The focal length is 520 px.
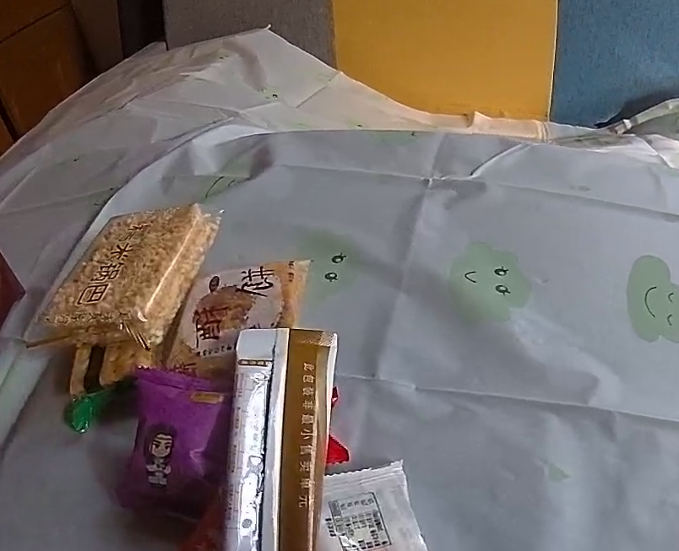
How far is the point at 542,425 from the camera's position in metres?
0.206

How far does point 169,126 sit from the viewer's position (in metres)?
0.548

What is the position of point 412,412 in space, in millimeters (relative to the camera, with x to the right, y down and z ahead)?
(32, 60, 221)

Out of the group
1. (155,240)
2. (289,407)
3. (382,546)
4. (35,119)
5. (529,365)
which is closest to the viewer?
(382,546)

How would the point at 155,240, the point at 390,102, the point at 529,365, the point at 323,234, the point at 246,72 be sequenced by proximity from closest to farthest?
the point at 529,365 < the point at 155,240 < the point at 323,234 < the point at 246,72 < the point at 390,102

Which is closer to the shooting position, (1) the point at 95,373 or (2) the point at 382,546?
(2) the point at 382,546

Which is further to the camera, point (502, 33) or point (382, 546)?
point (502, 33)

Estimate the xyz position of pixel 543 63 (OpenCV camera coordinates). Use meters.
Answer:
(0.320, -0.378, 0.779)

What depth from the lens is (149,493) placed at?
0.186 meters

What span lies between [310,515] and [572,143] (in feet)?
2.313

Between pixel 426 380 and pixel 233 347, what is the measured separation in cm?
9.2

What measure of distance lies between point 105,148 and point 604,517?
22.63 inches

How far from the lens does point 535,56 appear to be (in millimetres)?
777

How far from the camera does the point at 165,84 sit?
62.1cm

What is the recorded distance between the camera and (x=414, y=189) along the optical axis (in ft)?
1.133

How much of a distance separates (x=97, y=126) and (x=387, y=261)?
45.8cm

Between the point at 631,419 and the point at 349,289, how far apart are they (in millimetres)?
160

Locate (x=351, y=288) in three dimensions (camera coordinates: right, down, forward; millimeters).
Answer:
(7, 7, 285)

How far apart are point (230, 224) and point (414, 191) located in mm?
123

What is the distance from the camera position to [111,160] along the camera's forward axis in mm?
495

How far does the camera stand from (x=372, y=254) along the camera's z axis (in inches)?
11.96

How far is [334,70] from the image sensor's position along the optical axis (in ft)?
2.810
